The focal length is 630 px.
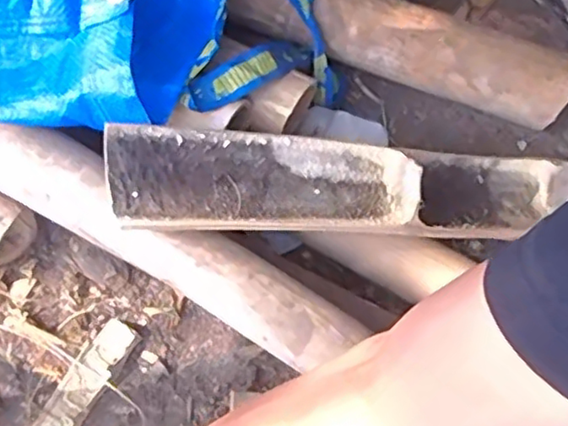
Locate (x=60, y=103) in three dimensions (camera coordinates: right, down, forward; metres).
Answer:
(-0.180, -0.088, 0.490)

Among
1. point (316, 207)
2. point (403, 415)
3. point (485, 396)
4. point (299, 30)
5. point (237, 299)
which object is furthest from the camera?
point (299, 30)

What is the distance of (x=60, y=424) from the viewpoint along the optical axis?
575mm

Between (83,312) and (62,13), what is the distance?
291 millimetres

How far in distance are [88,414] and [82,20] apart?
14.13 inches

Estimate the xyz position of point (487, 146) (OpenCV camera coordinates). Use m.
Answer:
(0.219, -0.073, 0.699)

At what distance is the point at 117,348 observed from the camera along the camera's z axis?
60.1cm

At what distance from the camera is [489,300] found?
0.629ft

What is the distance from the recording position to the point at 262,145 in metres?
0.535

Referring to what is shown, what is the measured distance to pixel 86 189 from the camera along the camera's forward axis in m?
0.498

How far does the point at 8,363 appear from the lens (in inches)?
23.83

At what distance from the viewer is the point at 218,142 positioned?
519 millimetres

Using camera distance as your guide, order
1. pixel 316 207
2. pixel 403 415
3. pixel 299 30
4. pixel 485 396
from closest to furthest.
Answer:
1. pixel 485 396
2. pixel 403 415
3. pixel 316 207
4. pixel 299 30

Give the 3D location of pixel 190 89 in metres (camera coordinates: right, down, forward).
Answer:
(-0.082, -0.107, 0.538)

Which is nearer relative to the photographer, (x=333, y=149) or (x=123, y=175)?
(x=123, y=175)

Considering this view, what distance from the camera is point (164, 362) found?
2.003ft

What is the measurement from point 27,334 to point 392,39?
1.529ft

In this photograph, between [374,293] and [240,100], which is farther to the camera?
[374,293]

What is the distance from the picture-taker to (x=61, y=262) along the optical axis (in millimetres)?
646

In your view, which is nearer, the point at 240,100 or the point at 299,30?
the point at 240,100

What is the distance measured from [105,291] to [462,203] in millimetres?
360

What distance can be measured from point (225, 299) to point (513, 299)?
12.65 inches

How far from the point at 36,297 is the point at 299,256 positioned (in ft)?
0.896
